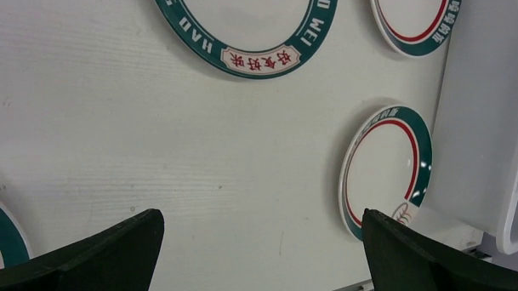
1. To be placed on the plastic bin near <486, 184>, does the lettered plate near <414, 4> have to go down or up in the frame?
down
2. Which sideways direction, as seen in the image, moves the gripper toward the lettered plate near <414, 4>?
right
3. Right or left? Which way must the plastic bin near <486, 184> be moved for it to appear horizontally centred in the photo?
left
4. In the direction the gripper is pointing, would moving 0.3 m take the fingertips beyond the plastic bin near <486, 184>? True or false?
True
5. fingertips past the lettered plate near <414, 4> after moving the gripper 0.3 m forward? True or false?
False
